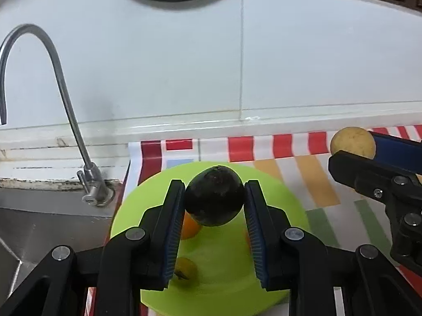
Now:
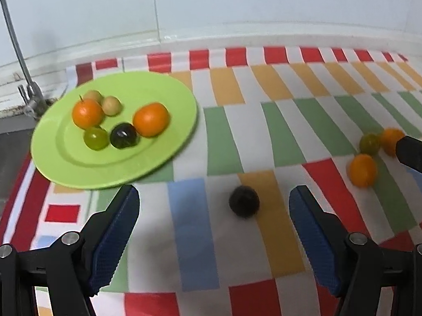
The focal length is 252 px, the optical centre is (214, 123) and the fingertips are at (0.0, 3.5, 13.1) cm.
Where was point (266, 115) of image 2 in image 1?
[363, 217]
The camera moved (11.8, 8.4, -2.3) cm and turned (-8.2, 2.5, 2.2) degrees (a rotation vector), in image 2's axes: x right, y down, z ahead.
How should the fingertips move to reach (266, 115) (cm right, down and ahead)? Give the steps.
Match in image 1: (363, 217)
Lens distortion: too large to triangulate
Depth ~ 31.6 cm
Right of the camera ~ 6.7 cm
Down from the camera ~ -1.0 cm
From the fingertips = (right, down, depth) - fingertips = (6.7, -1.0, 31.6) - (0.0, 3.5, 13.1) = (6.7, -4.5, 18.5) cm
Is that point where the fingertips would close? no
